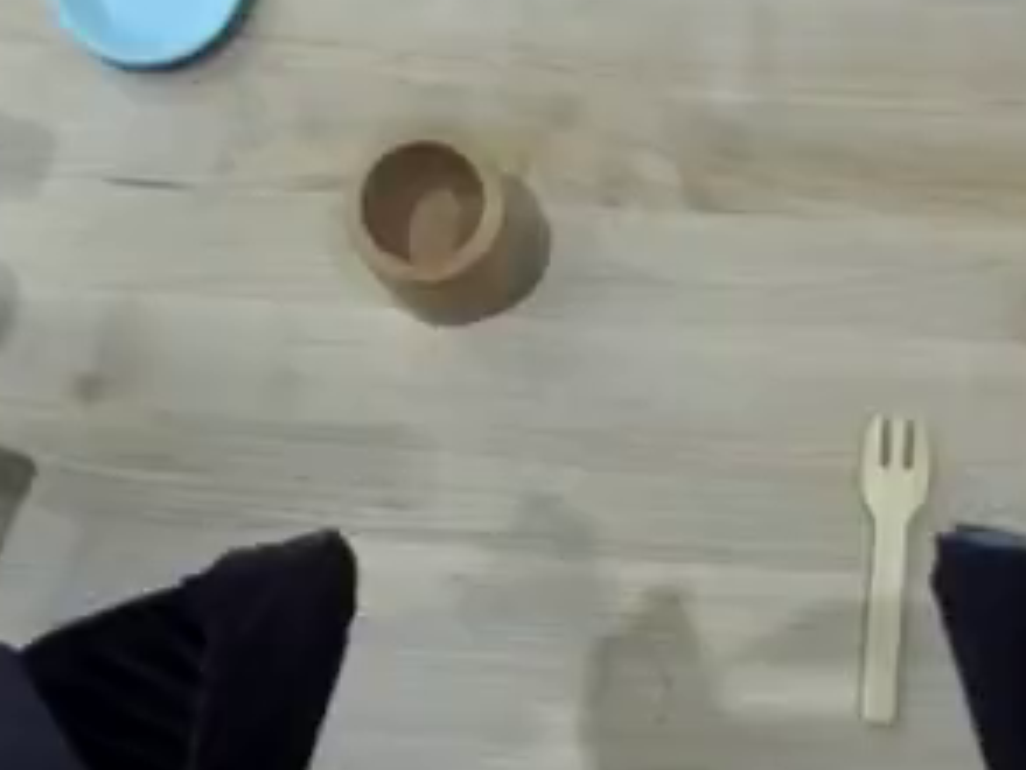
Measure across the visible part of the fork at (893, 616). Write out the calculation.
True span ≈ 11.3 cm
Edge pixels: (892, 723), (897, 418)
Apparent span = sqrt((897 - 892)^2 + (723 - 418)^2) = 305 px
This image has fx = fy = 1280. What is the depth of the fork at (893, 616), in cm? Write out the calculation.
Depth = focal length * true span / apparent span = 1280 * 11.3 / 305 = 47.4 cm
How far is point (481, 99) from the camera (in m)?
0.510
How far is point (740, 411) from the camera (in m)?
0.487
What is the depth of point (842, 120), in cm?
50.3
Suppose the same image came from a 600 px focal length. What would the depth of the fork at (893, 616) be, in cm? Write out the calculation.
Depth = focal length * true span / apparent span = 600 * 11.3 / 305 = 22.2 cm
